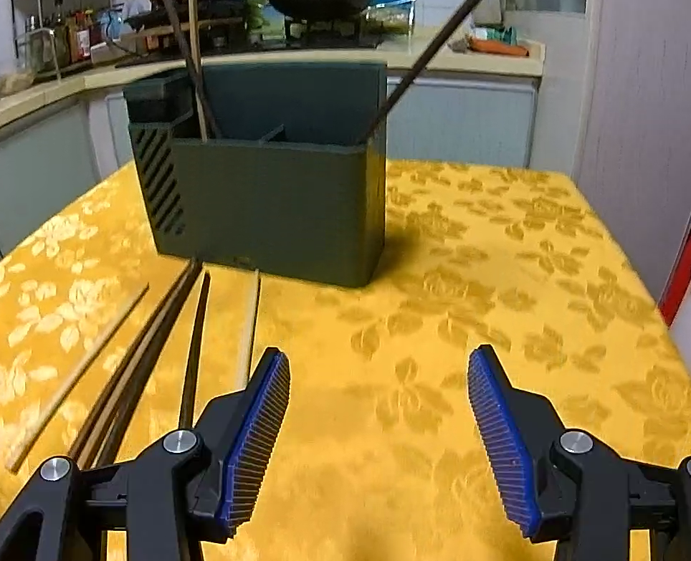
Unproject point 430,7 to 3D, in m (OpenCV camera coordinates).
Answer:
(0.274, -0.919, 1.265)

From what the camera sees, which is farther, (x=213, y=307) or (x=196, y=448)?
(x=213, y=307)

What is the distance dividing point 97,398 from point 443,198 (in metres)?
0.391

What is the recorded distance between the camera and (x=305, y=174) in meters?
0.297

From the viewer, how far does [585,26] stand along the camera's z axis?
0.590 metres

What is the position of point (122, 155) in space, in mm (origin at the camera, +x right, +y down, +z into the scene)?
(-641, -341, 1106)

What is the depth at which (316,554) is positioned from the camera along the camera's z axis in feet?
0.576

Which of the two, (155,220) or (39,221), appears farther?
(39,221)

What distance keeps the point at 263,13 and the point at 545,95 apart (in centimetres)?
103.9

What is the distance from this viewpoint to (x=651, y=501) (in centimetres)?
6.0

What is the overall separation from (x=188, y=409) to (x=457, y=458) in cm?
15.6

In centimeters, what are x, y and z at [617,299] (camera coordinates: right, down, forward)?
(22.3, 1.9, 31.4)

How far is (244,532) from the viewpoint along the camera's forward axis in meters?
0.184

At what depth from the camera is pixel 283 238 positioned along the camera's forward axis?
1.104ft

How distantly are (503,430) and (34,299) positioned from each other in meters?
0.409

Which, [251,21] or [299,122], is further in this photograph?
[251,21]

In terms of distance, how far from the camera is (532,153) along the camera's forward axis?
960mm

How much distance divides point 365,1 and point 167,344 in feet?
3.634

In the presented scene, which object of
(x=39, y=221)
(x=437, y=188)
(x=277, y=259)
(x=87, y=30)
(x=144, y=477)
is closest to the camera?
(x=144, y=477)

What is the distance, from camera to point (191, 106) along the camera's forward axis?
330 mm

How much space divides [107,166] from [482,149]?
104.2cm

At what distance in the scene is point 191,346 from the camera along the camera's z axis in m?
0.291

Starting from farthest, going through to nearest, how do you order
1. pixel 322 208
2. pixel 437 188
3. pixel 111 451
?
pixel 437 188 → pixel 322 208 → pixel 111 451
